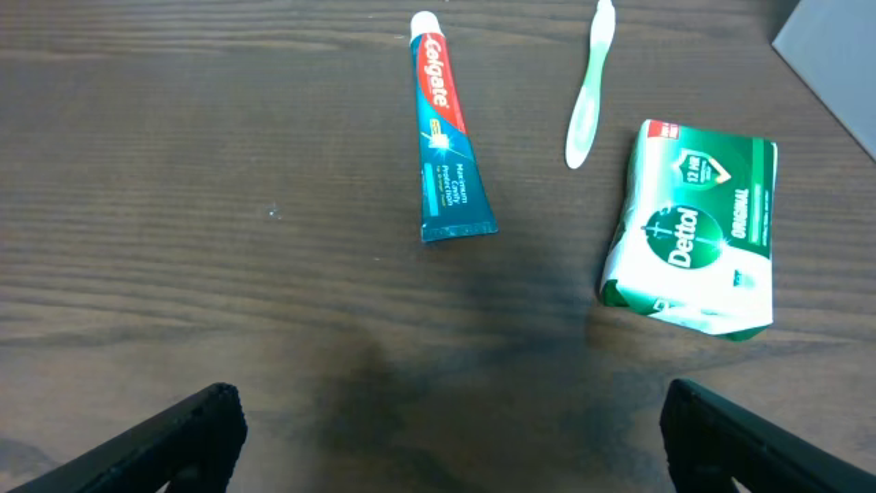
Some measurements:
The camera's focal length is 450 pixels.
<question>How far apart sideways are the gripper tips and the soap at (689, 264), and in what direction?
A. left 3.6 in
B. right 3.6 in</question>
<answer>B</answer>
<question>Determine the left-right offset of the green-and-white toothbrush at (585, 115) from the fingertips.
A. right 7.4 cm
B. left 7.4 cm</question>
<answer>A</answer>
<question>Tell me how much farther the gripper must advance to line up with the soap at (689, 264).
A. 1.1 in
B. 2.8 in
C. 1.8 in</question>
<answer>B</answer>
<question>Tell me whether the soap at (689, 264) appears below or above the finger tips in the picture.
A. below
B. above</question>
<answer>B</answer>
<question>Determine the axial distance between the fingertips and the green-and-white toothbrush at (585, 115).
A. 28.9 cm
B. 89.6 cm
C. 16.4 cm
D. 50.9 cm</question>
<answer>C</answer>
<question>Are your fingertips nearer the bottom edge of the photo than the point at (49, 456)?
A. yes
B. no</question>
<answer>B</answer>
